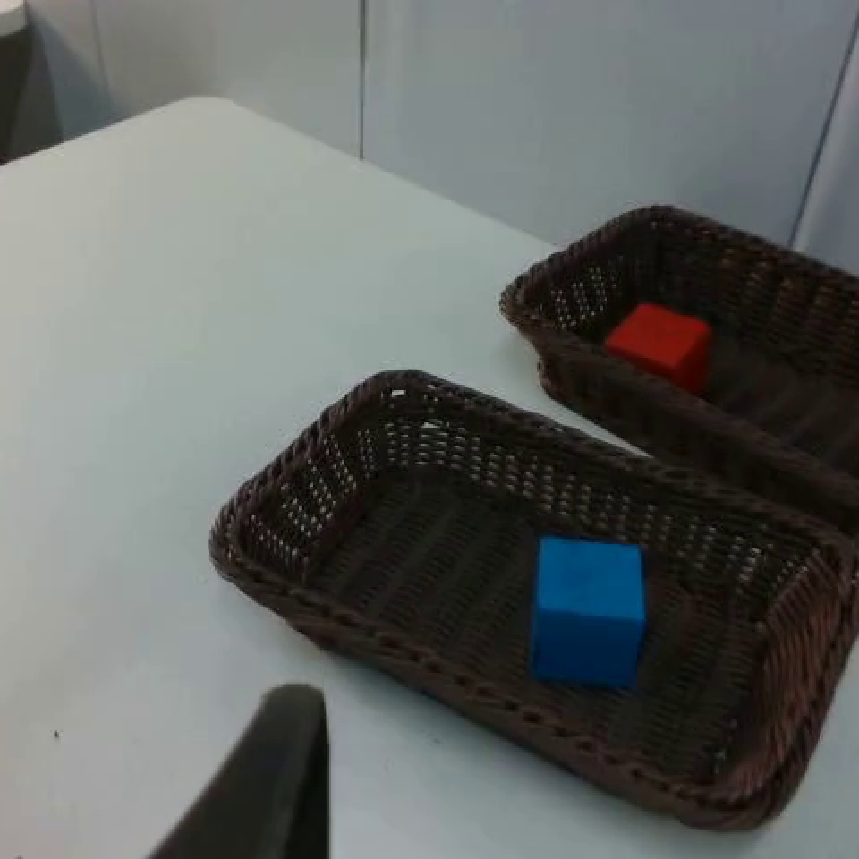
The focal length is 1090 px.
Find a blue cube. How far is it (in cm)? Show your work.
Position in the image: (589, 611)
Opposite edges: (579, 682), (597, 540)
Span in pixels = √((597 - 579)² + (682 - 540)²) = 143 px
Actual span ≈ 7.0 cm
Distance = focal length × actual span / span in pixels = 1090 × 7.0 / 143 = 53.4 cm
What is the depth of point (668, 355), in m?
0.664
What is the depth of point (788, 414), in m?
0.699
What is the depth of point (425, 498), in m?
0.638
